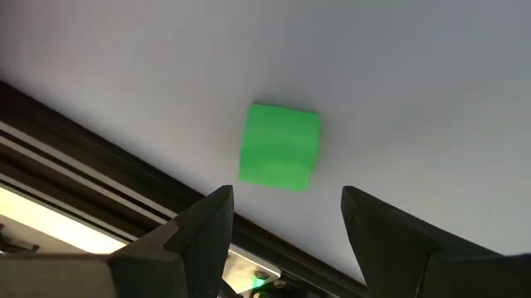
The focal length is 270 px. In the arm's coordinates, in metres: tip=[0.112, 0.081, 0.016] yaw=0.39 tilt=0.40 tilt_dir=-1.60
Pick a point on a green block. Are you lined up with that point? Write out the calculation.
Green block: at (279, 149)
Where the gripper would land: (298, 153)
Offset right in the picture ~ -0.007 m
Offset up in the picture ~ 0.018 m
Picture right, in the arm's axes = (cos(yaw), sin(yaw)) = (cos(0.39), sin(0.39)) = (0.925, 0.380)
Picture up, in the arm's axes = (-sin(yaw), cos(yaw)) = (-0.380, 0.925)
Move = offset right * picture right + offset up * picture up = -0.007 * (0.925, 0.380) + 0.018 * (-0.380, 0.925) = (-0.013, 0.014) m
Goal = tip + move = (0.112, 0.081) + (-0.013, 0.014) = (0.099, 0.095) m
Distance to move = sqrt((-0.013)**2 + 0.014**2) = 0.019 m
Lined up (within 0.02 m)? 0.019 < 0.02, so yes
